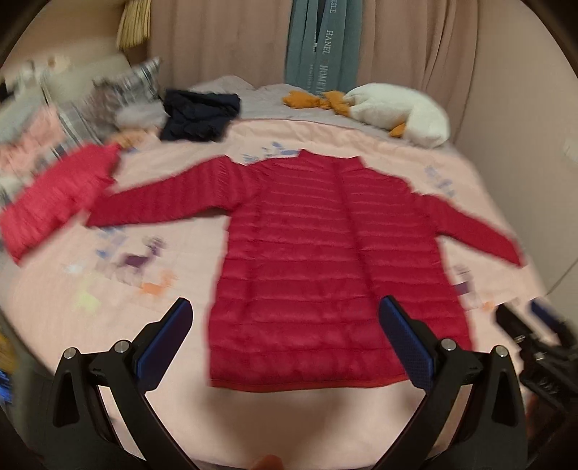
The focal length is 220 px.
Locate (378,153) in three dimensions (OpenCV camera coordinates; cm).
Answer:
(33.0, -28.2, 70.1)

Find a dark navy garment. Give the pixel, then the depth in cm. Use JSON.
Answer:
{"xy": [199, 116], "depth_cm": 63.1}

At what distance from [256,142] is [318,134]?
0.706 ft

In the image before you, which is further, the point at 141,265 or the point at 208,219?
the point at 208,219

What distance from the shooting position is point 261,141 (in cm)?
71.5

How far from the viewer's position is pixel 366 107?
75.6cm

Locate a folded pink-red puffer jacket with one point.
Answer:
(58, 199)

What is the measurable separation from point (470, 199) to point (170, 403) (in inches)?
37.06

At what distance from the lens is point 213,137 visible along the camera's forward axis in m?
0.67

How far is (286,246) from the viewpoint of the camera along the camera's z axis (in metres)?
0.34

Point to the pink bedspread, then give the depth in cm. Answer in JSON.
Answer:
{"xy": [144, 241], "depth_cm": 35.1}

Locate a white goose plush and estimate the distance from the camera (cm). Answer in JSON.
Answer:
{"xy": [397, 109], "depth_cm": 69.0}

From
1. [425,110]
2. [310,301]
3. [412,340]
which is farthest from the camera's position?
[425,110]

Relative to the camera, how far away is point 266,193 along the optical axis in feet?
1.43

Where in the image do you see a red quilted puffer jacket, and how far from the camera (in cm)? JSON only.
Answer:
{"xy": [325, 253], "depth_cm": 33.3}

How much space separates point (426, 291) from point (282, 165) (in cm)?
41.2

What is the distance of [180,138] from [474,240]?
962 mm

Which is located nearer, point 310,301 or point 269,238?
point 310,301

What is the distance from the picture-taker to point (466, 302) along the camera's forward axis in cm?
29.1

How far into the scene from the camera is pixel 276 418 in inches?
6.98

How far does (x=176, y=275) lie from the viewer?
308 mm

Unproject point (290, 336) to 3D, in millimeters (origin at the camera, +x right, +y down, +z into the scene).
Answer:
(6, 117, 230)
